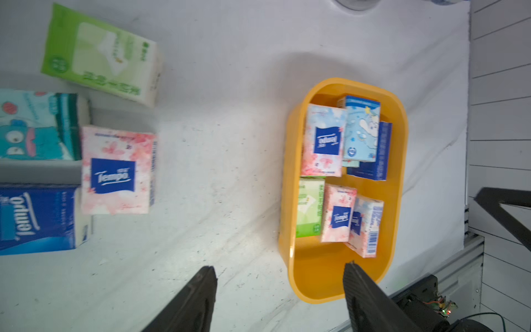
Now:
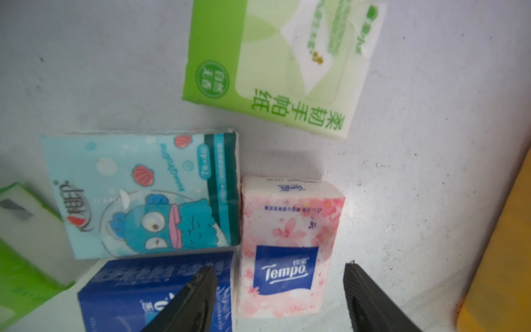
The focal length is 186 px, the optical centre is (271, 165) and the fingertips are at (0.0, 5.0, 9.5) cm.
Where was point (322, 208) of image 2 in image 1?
[134, 138]
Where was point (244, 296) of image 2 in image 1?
[84, 195]
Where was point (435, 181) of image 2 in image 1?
[236, 142]
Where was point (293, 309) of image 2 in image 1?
[122, 207]
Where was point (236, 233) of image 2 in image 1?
[78, 151]
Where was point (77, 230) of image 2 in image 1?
out of view
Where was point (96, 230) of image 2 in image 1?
out of view
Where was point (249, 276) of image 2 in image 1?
[87, 180]
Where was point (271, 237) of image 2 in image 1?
[101, 153]
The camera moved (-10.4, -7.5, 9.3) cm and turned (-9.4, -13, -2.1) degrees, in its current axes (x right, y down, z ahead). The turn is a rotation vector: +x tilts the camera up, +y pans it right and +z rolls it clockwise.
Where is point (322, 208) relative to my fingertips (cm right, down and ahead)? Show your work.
Match in image 1: (134, 138)
Lens distortion: small
Without the rotation = (134, 138) rotated by (9.4, 13, 2.1) degrees = (188, 107)
Disparity in x = 188 − 322 = -134 px
Pixels from centre = 188 − 271 = -83 px
Depth = (focal length × move right − pixels from centre × move ahead) ÷ disparity = (186 × (-10.4) − (-83) × 9.3) ÷ (-134) = (-1934.4 − (-771.9)) ÷ (-134) = -1162.5 ÷ (-134) = 8.7 cm
Right of the camera = (x − centre x) × depth ÷ focal length = (322 − 271) × 8.7 ÷ 186 = 2.4 cm
Down from the camera = (y − centre y) × depth ÷ focal length = (208 − 165) × 8.7 ÷ 186 = 2.0 cm
From the fingertips = (right, down, depth) − fingertips = (2.4, 2.0, 8.7) − (0.0, 5.0, 9.5) = (2.4, -3.0, -0.8) cm
Would the fingertips close on that exact spot? no
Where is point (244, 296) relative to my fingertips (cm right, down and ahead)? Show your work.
Match in image 1: (84, 195)
Lens distortion: small
Without the rotation = (84, 195) rotated by (9.4, 13, 2.1) degrees = (155, 157)
Disparity in y = 157 − 296 = -139 px
Pixels from centre = 157 − 165 = -8 px
Depth = (focal length × move down − pixels from centre × move ahead) ÷ disparity = (186 × (-7.5) − (-8) × 9.3) ÷ (-139) = (-1395 − (-74.4)) ÷ (-139) = -1320.6 ÷ (-139) = 9.5 cm
Right of the camera ≈ -1.4 cm
Down from the camera ≈ 6.3 cm
From the fingertips = (right, down, depth) − fingertips = (-1.4, 6.3, 9.5) − (0.0, 5.0, 9.5) = (-1.4, 1.3, 0.0) cm
Would the fingertips close on that exact spot? maybe
